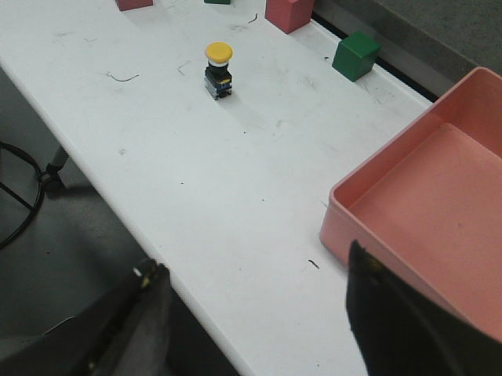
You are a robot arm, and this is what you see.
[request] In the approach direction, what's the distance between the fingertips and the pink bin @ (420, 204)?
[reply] 35.8 cm
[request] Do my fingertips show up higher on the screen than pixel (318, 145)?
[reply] No
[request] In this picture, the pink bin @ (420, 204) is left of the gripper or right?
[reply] Right
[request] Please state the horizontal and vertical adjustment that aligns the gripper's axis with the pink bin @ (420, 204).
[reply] 21.4 cm to the right and 13.4 cm down
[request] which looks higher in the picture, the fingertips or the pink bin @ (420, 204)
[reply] The pink bin @ (420, 204)
